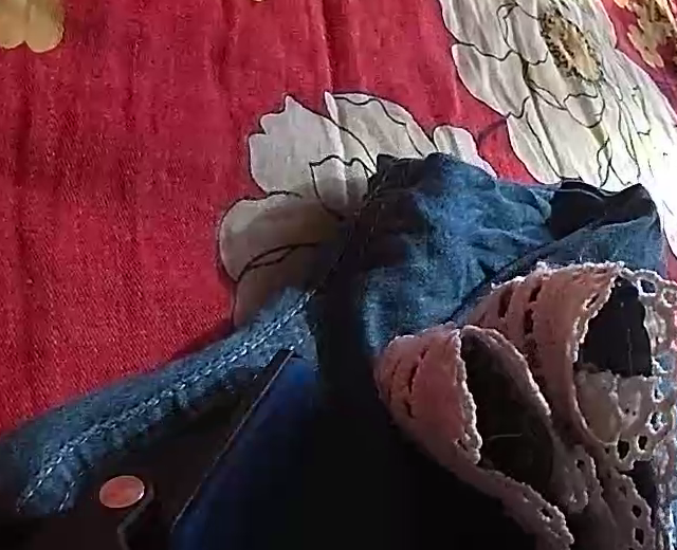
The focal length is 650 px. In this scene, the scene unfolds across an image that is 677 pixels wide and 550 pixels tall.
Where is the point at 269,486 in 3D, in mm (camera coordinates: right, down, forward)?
(-13, 34, 103)

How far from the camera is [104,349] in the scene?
12.5 cm

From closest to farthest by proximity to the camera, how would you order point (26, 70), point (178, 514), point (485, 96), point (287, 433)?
point (178, 514), point (287, 433), point (26, 70), point (485, 96)

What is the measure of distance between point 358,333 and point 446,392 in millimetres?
43

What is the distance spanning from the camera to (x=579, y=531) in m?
0.086

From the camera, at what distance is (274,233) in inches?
6.17

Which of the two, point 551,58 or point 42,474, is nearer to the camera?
point 42,474

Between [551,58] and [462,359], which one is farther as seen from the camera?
[551,58]

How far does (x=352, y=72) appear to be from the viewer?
185 mm

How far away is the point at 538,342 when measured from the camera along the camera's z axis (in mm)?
95

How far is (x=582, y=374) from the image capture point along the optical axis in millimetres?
92

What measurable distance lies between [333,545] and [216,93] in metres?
0.106

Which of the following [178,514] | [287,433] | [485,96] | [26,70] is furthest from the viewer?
[485,96]

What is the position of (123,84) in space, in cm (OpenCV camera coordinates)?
(-5.2, -4.1, 14.2)

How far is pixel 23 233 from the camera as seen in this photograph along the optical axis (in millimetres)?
122

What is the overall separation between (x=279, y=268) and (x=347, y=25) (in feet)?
0.267

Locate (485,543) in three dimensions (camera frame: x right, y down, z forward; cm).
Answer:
(2.1, 4.4, 9.8)

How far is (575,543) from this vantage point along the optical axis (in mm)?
86

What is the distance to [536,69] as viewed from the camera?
247 millimetres

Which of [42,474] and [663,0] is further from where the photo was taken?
[663,0]

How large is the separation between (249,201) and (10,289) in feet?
0.203

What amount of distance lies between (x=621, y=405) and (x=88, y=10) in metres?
0.140
